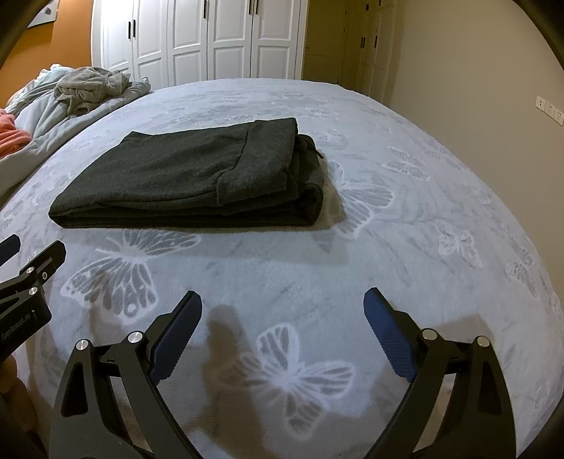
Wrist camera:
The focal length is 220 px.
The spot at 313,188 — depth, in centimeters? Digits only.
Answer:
16.0
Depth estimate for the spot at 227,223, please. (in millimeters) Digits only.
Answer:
174
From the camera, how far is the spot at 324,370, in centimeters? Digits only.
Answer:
9.9
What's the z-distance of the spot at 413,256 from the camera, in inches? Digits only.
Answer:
6.3
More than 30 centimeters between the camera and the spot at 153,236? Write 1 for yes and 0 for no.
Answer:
0
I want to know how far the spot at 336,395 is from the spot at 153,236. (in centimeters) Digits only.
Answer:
17.7
